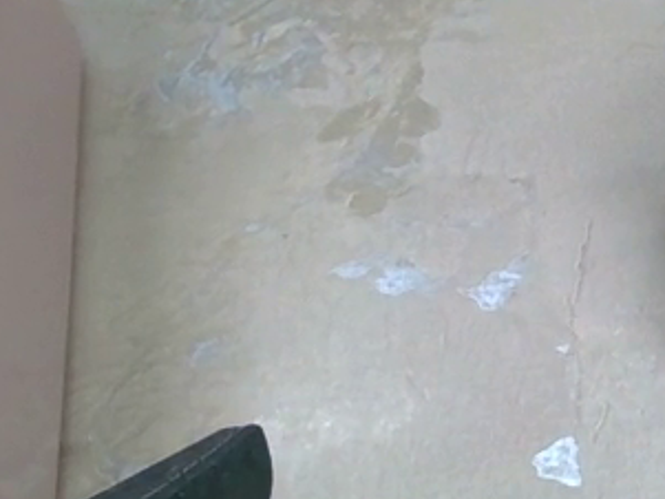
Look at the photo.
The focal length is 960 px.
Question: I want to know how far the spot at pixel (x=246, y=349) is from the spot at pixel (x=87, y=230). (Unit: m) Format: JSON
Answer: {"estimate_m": 0.08}

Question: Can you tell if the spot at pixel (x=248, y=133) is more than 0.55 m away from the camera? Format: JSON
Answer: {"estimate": false}

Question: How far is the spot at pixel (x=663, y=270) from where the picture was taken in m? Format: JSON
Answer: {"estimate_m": 0.34}

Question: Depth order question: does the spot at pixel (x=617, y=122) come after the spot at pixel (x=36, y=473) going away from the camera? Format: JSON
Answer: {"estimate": true}

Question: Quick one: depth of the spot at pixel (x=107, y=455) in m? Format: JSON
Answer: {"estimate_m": 0.35}

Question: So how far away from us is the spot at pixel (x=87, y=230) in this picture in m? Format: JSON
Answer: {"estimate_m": 0.40}

